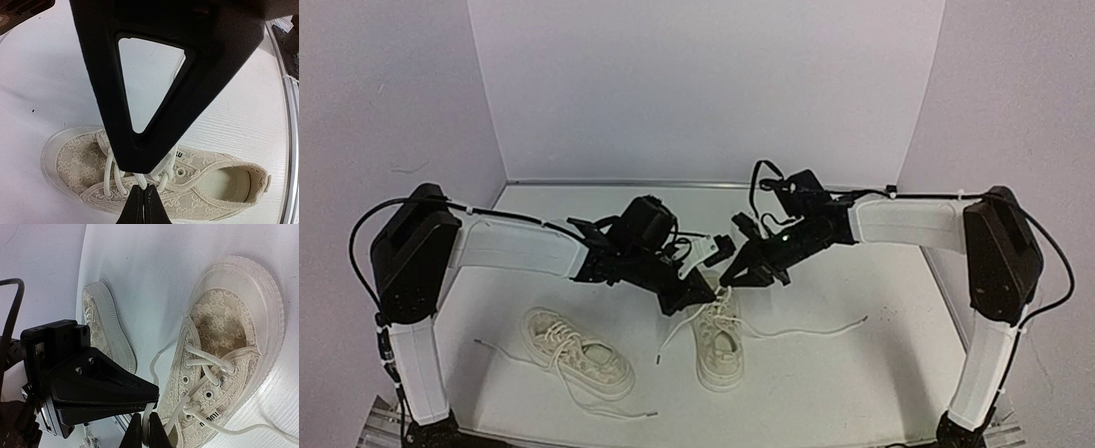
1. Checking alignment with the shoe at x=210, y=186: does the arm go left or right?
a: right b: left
a
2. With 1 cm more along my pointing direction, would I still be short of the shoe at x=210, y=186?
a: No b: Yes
b
